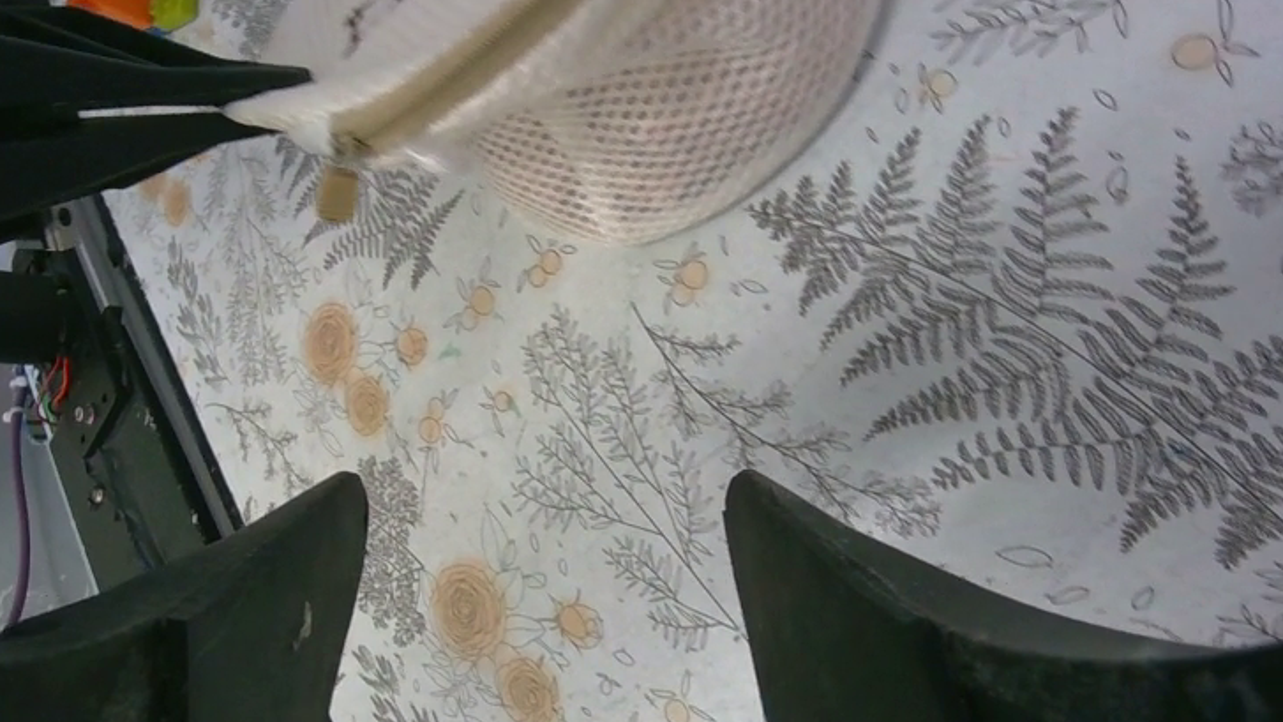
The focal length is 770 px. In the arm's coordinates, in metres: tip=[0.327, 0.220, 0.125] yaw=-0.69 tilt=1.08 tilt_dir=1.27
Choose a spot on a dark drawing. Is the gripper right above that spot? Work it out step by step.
Dark drawing: at (980, 300)
Going straight down, the gripper lands at: (761, 472)
Gap right in the image ~ 0.064 m
Gap up in the image ~ 0.048 m
Image right, in the arm's axes = (cos(yaw), sin(yaw)) = (cos(-0.69), sin(-0.69)) = (0.771, -0.637)
Image up, in the arm's axes = (-sin(yaw), cos(yaw)) = (0.637, 0.771)
Move = gap right * image right + gap up * image up = 0.064 * (0.771, -0.637) + 0.048 * (0.637, 0.771) = (0.080, -0.004) m
New position = tip + move = (0.327, 0.220) + (0.080, -0.004) = (0.407, 0.216) m
Length of the move = sqrt(0.080**2 + (-0.004)**2) = 0.080 m
Lined up (within 0.02 m)? 0.080 >= 0.02, so no
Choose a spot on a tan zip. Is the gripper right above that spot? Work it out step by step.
Tan zip: at (373, 127)
Going straight down, the gripper lands at: (761, 472)
Gap right in the image ~ -0.042 m
Gap up in the image ~ 0.081 m
Image right, in the arm's axes = (cos(yaw), sin(yaw)) = (cos(-0.69), sin(-0.69)) = (0.771, -0.637)
Image up, in the arm's axes = (-sin(yaw), cos(yaw)) = (0.637, 0.771)
Move = gap right * image right + gap up * image up = -0.042 * (0.771, -0.637) + 0.081 * (0.637, 0.771) = (0.019, 0.089) m
New position = tip + move = (0.327, 0.220) + (0.019, 0.089) = (0.346, 0.309) m
Length of the move = sqrt(0.019**2 + 0.089**2) = 0.091 m
Lined up (within 0.02 m)? 0.091 >= 0.02, so no
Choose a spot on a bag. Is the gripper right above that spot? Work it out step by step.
Bag: at (659, 133)
Going straight down, the gripper lands at: (761, 472)
Gap right in the image ~ -0.012 m
Gap up in the image ~ 0.100 m
Image right, in the arm's axes = (cos(yaw), sin(yaw)) = (cos(-0.69), sin(-0.69)) = (0.771, -0.637)
Image up, in the arm's axes = (-sin(yaw), cos(yaw)) = (0.637, 0.771)
Move = gap right * image right + gap up * image up = -0.012 * (0.771, -0.637) + 0.100 * (0.637, 0.771) = (0.054, 0.085) m
New position = tip + move = (0.327, 0.220) + (0.054, 0.085) = (0.381, 0.305) m
Length of the move = sqrt(0.054**2 + 0.085**2) = 0.101 m
Lined up (within 0.02 m)? 0.101 >= 0.02, so no
